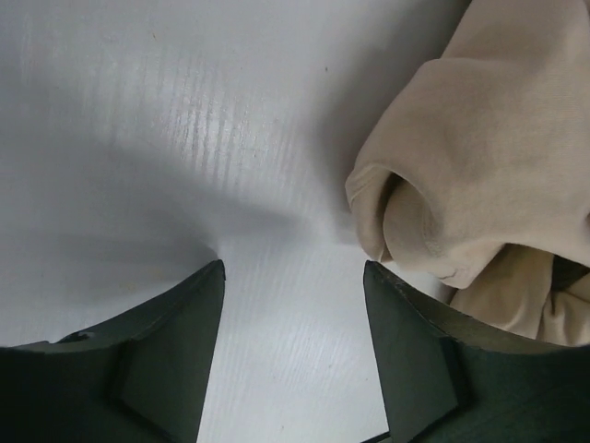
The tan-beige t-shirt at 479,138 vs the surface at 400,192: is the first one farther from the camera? No.
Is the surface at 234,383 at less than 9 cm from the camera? No.
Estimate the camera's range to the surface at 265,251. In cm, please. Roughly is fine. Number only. 16
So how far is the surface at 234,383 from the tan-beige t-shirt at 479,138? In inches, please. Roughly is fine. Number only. 6
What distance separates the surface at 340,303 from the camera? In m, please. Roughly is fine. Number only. 0.20
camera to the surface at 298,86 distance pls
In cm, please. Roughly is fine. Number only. 14
